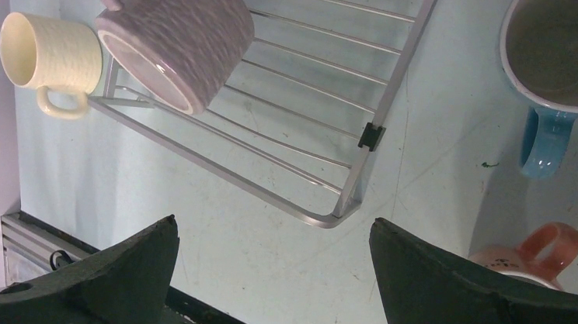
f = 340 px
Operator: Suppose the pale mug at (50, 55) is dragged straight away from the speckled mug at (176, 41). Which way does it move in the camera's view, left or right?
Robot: Left.
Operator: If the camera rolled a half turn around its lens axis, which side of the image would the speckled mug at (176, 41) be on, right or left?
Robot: Right.
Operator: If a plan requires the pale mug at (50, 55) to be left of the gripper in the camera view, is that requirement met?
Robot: Yes.
